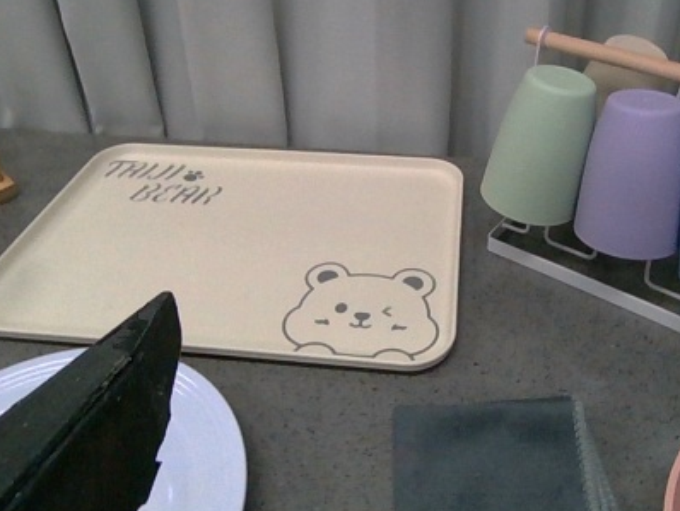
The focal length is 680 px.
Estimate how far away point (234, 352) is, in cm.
47.7
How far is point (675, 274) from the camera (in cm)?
52.9
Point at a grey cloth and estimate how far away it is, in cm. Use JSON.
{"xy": [501, 482], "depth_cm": 38.1}
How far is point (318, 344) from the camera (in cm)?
48.8
